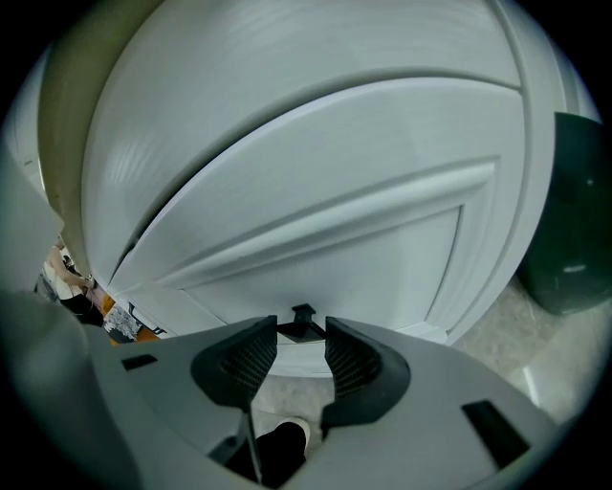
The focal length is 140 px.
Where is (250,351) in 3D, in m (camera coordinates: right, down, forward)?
(-0.033, 0.062, 0.071)

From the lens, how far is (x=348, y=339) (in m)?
0.076

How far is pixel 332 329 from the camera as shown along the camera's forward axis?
94 mm

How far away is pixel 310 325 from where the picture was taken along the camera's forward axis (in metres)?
0.096

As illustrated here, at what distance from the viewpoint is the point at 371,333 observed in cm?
7.3

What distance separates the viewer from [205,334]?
0.065 m

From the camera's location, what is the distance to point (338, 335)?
0.087 meters

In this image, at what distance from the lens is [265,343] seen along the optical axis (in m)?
0.090

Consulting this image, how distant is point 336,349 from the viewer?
0.090 meters

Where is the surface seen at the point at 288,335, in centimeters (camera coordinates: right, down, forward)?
(-1.4, 7.0, 10.3)

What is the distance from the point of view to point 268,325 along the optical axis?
0.095 meters
